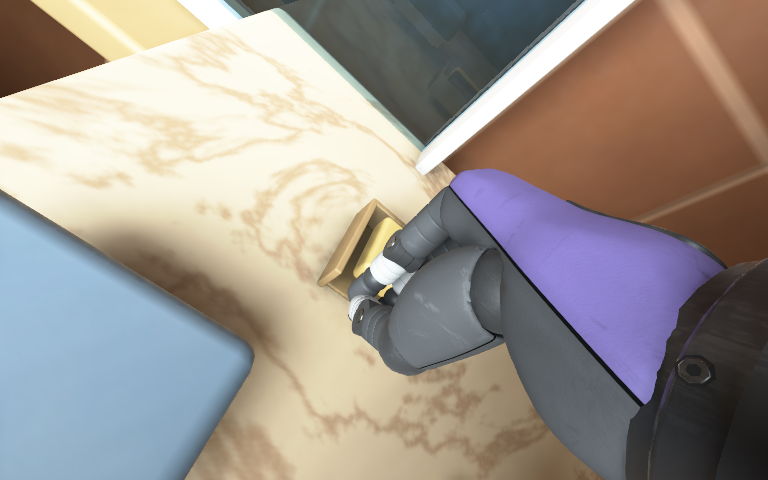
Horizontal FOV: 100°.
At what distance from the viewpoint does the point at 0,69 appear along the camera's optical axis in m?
0.756

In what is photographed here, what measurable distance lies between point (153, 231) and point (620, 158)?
0.588 m

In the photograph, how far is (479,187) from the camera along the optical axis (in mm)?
106

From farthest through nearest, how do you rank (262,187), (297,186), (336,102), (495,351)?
1. (336,102)
2. (495,351)
3. (297,186)
4. (262,187)

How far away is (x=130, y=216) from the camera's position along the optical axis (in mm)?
218

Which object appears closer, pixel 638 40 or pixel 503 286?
pixel 503 286

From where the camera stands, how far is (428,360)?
3.91 inches

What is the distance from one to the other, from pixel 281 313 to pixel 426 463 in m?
0.173

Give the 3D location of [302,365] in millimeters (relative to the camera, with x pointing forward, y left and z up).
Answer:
(243, 61, -94)

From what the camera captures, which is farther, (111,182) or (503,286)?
(111,182)

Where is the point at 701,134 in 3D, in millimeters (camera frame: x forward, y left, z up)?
(437, -427, 142)

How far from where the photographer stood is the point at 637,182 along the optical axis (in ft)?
1.648

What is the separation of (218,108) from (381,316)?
27.6cm

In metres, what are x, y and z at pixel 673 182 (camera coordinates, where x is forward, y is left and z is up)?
(0.487, -0.434, 0.086)

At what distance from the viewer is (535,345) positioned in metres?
0.062

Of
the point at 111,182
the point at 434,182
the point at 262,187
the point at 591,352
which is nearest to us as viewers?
the point at 591,352

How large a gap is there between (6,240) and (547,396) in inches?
7.27

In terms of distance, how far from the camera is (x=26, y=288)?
119 millimetres

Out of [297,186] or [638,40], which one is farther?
[638,40]

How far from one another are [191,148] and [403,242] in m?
0.219

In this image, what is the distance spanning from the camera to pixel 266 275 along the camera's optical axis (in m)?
0.257

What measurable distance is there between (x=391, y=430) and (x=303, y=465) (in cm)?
7.7

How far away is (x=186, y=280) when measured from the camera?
0.221m
